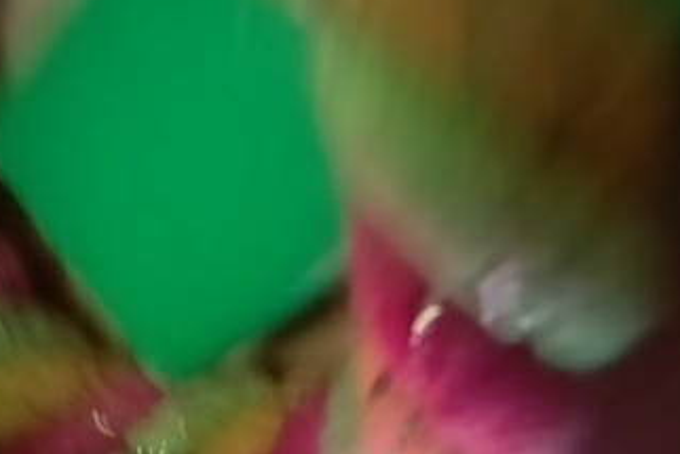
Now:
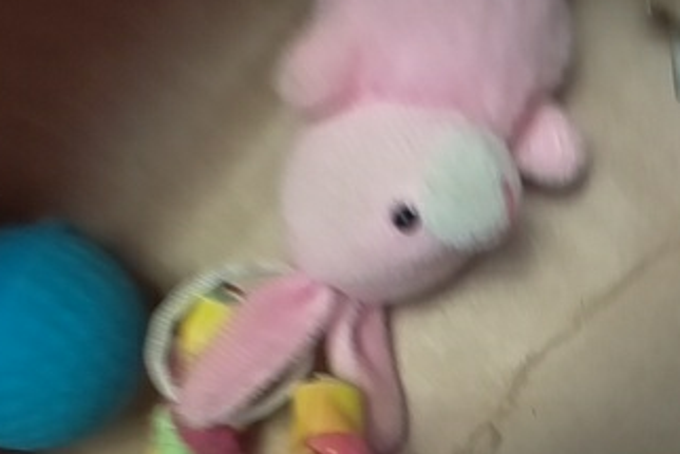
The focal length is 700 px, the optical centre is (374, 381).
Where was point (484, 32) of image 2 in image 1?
out of view
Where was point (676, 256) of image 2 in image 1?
out of view
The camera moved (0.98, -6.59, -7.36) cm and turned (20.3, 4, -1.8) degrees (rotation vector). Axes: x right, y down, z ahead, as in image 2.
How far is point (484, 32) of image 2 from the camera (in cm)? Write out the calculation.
Same point in image 1: out of view, so can't triangulate
Depth by eye ~ 10.7 cm
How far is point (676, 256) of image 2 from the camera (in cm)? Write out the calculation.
Same point in image 1: out of view, so can't triangulate
Depth by eye ~ 12.7 cm
